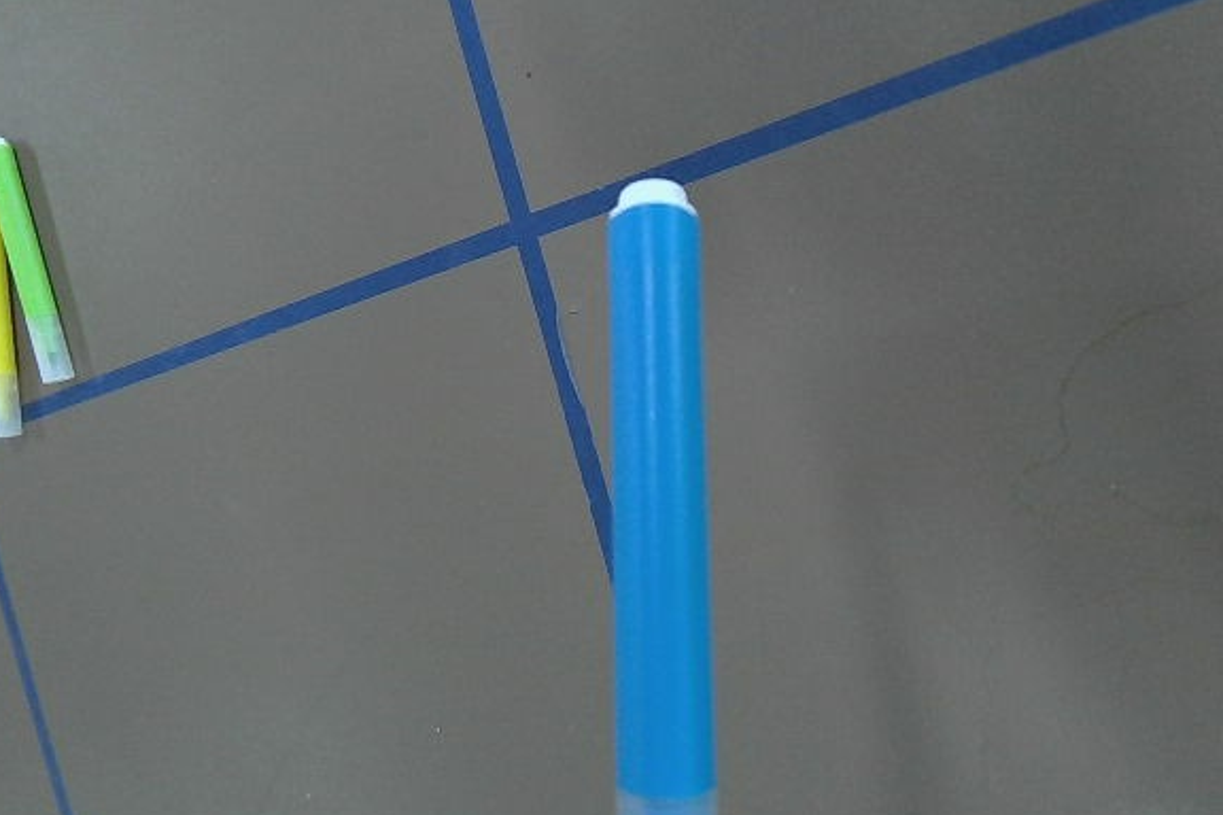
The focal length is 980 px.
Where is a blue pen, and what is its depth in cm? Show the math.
Pixel: (663, 671)
Edges: (615, 530), (706, 529)
Apparent size = √((706 − 615)² + (530 − 529)²) = 91 px
Actual size ≈ 1.4 cm
Depth = focal length × actual size / apparent size = 980 × 1.4 / 91 = 15.1 cm
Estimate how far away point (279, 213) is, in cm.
45.1
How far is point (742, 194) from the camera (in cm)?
36.0
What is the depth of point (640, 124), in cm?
37.3
